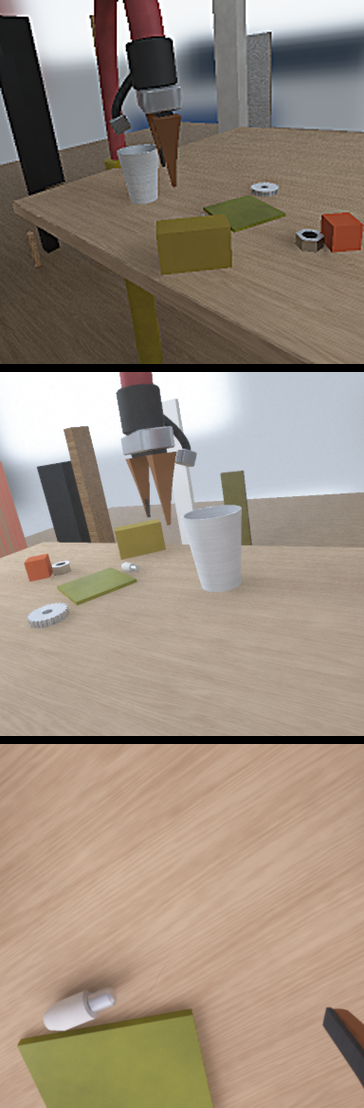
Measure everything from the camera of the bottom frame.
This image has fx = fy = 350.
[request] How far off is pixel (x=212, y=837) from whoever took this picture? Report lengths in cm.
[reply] 16.1
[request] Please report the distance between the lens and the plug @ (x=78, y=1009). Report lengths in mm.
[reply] 176
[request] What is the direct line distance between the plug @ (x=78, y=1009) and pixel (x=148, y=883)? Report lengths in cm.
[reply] 7.4
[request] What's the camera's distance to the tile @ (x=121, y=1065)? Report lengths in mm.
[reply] 204
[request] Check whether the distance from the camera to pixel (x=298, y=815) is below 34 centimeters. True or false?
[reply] true
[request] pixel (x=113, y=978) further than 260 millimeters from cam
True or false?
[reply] false
